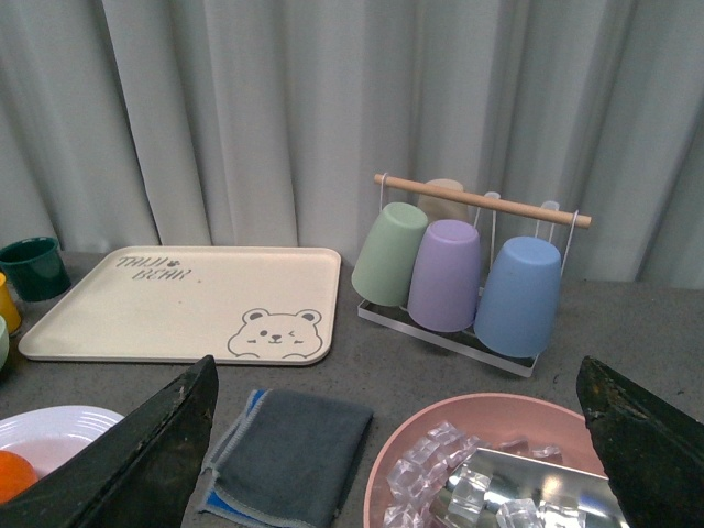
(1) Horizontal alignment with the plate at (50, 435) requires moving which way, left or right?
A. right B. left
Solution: B
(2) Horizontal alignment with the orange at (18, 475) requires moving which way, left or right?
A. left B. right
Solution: A
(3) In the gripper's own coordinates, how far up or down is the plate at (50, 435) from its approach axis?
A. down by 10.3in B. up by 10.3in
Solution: A
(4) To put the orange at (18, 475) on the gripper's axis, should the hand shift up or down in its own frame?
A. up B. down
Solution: B
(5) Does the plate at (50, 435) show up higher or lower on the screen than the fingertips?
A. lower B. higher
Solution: A
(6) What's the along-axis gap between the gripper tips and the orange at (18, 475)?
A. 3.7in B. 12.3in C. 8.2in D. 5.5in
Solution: D
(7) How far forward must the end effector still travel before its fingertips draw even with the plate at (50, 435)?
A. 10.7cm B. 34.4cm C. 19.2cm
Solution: C
